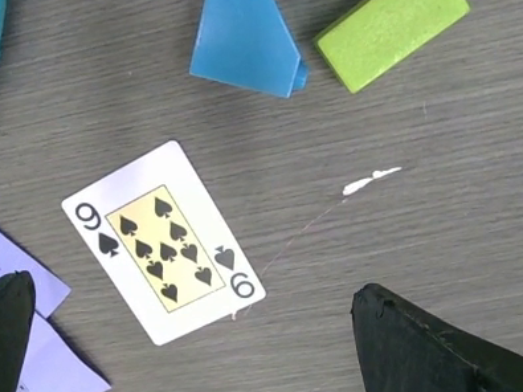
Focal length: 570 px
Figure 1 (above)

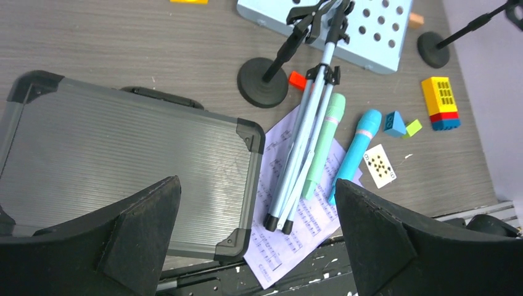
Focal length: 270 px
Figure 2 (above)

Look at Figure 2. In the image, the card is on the right.
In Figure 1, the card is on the left.
